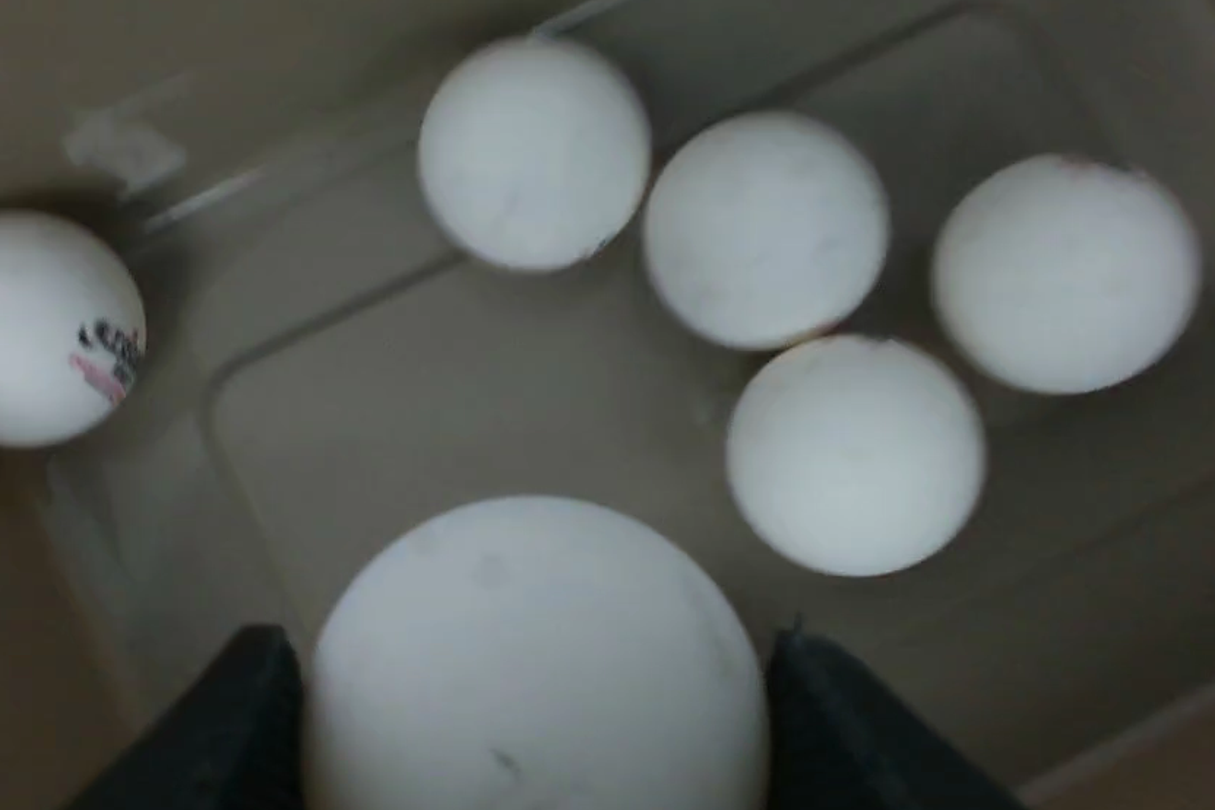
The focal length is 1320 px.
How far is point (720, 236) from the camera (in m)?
0.216
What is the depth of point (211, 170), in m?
0.251
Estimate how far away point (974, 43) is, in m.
0.255
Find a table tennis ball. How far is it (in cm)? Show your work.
Position in the image: (535, 702)
Endpoints: (307, 704), (763, 704)
Apparent size = 763 - 307 = 456 px
Physical size: about 3.7 cm
Depth = focal length * physical size / apparent size = 1320 * 3.7 / 456 = 10.7 cm
